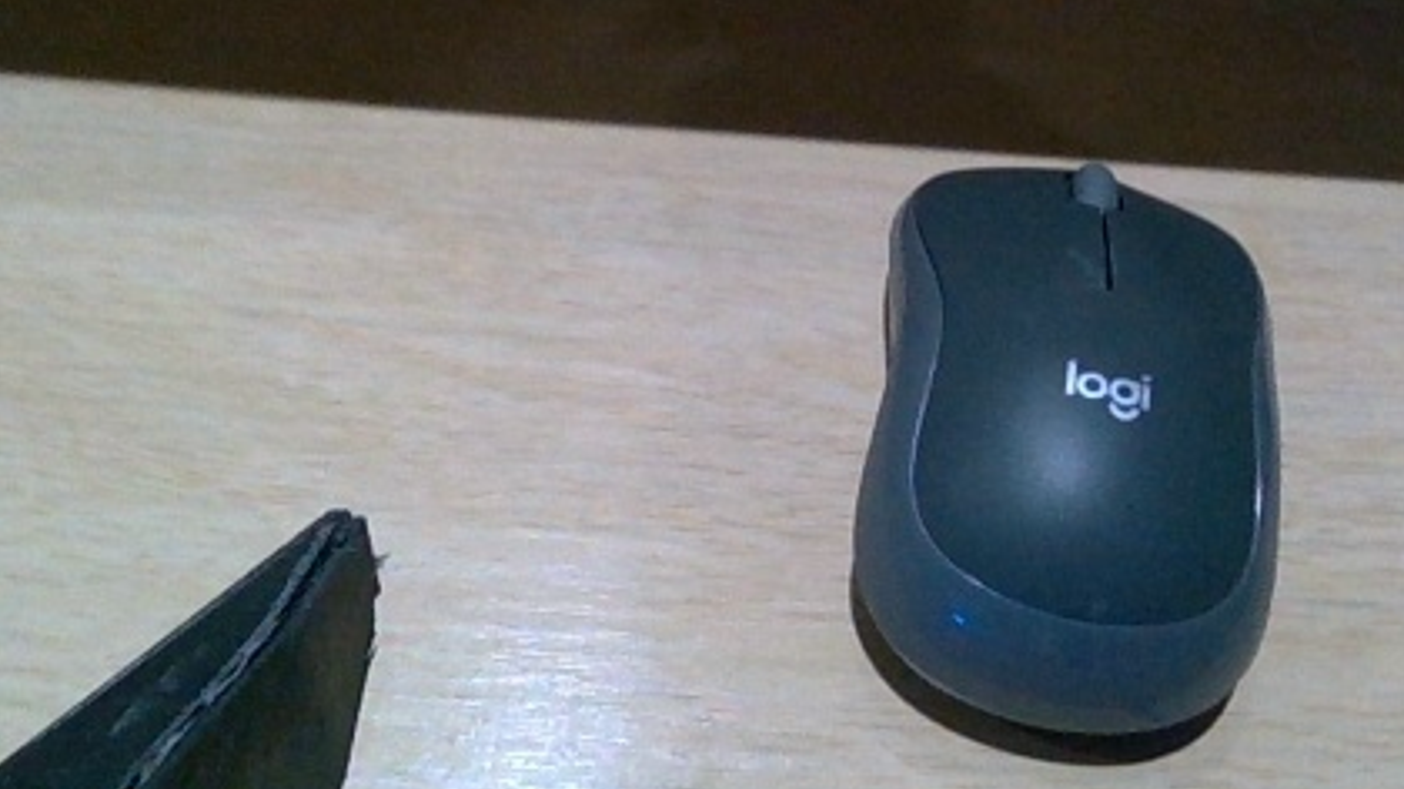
* **the mouse depth:** 6.3 inches
* **the mouse est. width:** 2.1 inches
